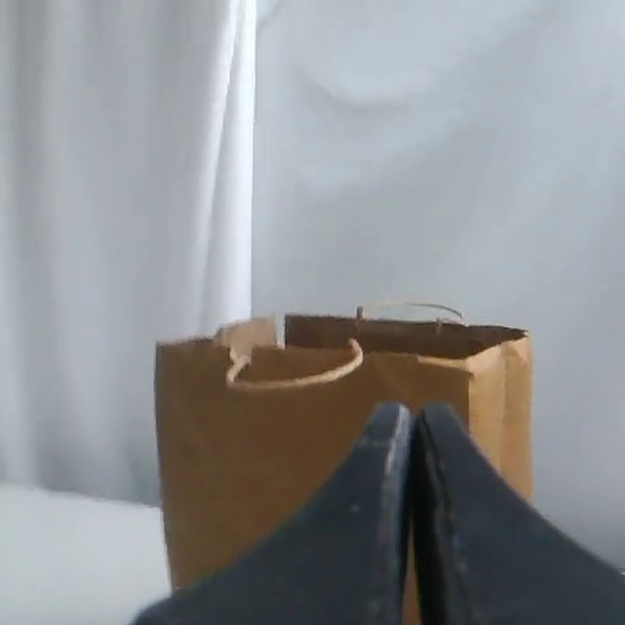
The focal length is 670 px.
Input: Tell me how far the end effector's fingertips are from the bag at (260, 417).
Output: 298 millimeters
